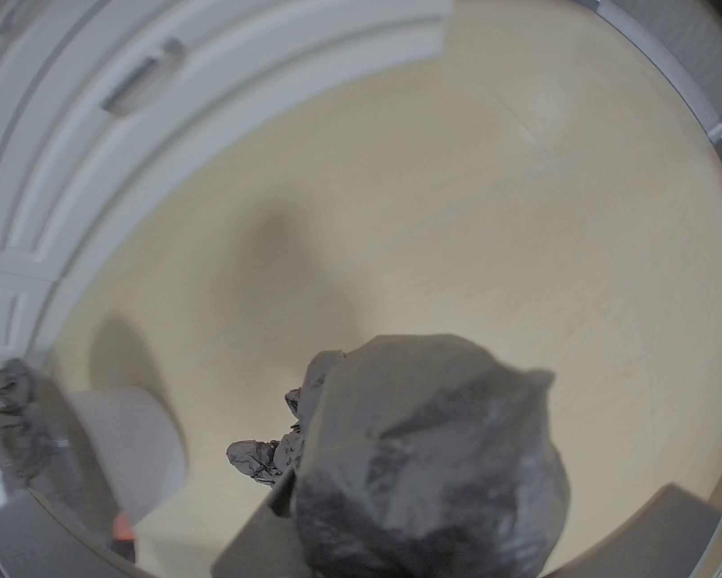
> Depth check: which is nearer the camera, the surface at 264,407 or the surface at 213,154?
The surface at 264,407.
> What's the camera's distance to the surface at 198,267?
26.1 centimeters.
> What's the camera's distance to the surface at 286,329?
24.0 centimeters.
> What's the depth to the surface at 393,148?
26.4 centimeters.
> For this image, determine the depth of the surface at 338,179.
26.3 centimeters.
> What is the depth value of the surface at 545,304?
22.3 centimeters.
